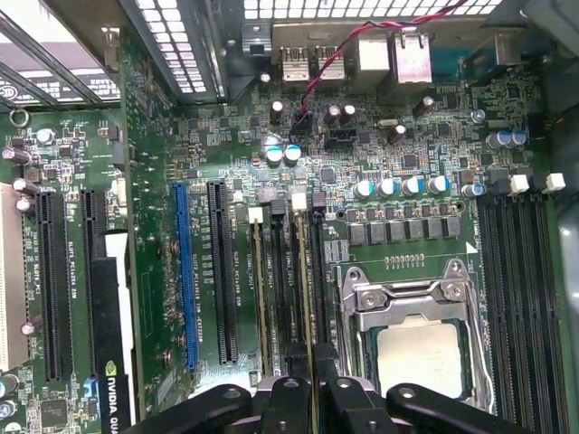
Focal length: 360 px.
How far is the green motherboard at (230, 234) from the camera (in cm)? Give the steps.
Physical span ~ 28.2 cm
Edges: (22, 235), (555, 234)
Span in the image = sqrt((555 - 22)**2 + (235 - 234)**2) = 533 px
Depth = focal length * physical span / span in the image = 360 * 28.2 / 533 = 19.0 cm
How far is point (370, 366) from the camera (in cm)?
18.2
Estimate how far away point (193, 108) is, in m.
0.187
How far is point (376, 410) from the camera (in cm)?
9.9
